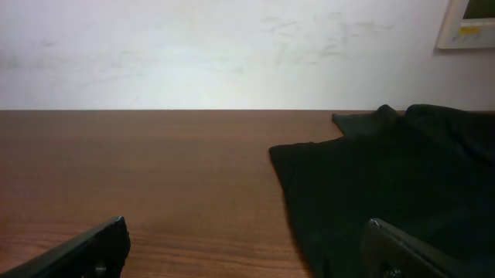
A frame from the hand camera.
<question>Lateral shift needed to align the end effector with the cloth seen at [384, 173], in centimetres?</question>
<answer>21.2 centimeters to the right.</answer>
<question>After going 10 centimeters forward, am I still short of the cloth seen at [384, 173]?</question>
<answer>Yes.</answer>
